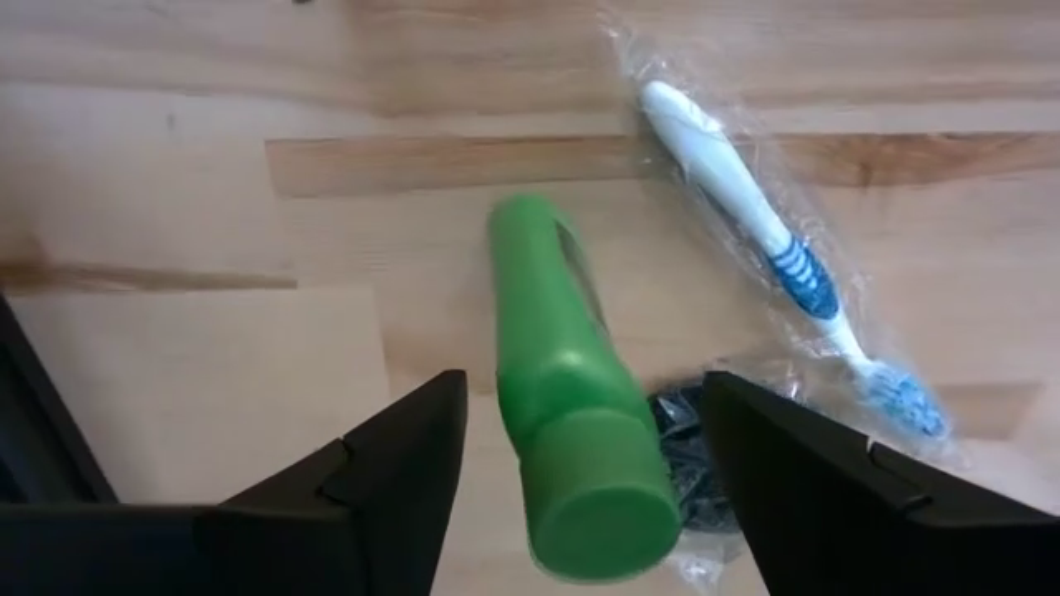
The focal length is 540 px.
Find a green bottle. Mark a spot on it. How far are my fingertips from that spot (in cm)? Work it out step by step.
Where the fingertips would meet: at (583, 396), depth ~ 11.0 cm
Green bottle: at (580, 424), depth ~ 7.6 cm
Forward = object depth - fingertip depth = 7.6 - 11.0 = -3.4 cm
Right of the fingertips ~ -0.3 cm
Down from the fingertips ~ -0.2 cm
Total distance = sqrt(forward**2 + right**2 + down**2) = sqrt((-3.4)**2 + (-0.3)**2 + (-0.2)**2) = 3.4 cm
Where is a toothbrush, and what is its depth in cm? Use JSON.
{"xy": [891, 389], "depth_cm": 17.8}
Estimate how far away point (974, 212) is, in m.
0.163
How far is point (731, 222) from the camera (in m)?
0.151
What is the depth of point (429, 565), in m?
0.084
